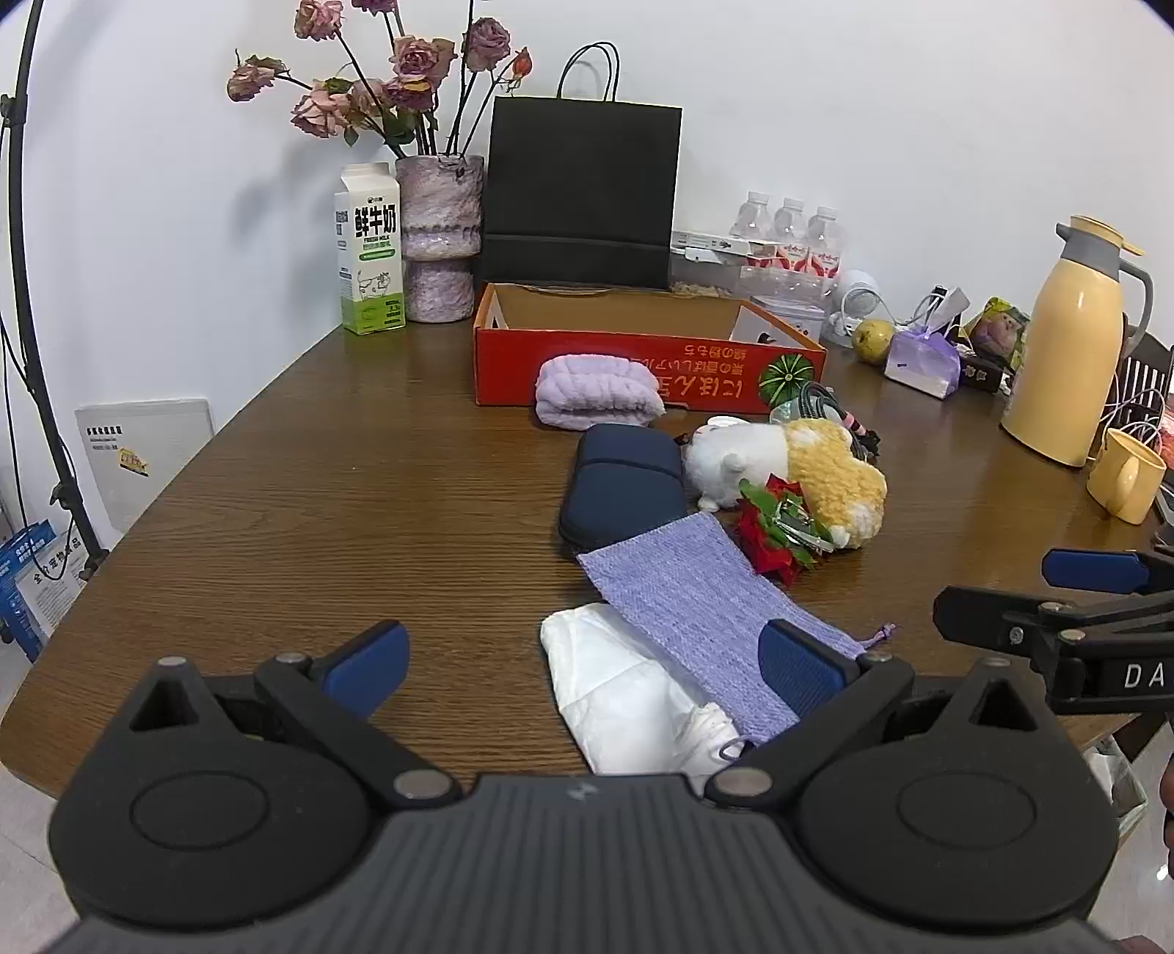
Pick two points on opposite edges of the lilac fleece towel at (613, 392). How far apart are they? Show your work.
Actual span: about 9.7 cm
Edges: (536, 392), (657, 392)
Span in pixels = 657 - 536 = 121 px
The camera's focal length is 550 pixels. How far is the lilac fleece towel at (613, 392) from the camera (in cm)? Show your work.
Depth = focal length * actual span / span in pixels = 550 * 9.7 / 121 = 44.1 cm
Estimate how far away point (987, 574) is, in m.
0.305
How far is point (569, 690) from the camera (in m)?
0.215
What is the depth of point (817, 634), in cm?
24.8
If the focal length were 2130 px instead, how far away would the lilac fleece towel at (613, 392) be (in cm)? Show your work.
Depth = focal length * actual span / span in pixels = 2130 * 9.7 / 121 = 170.8 cm
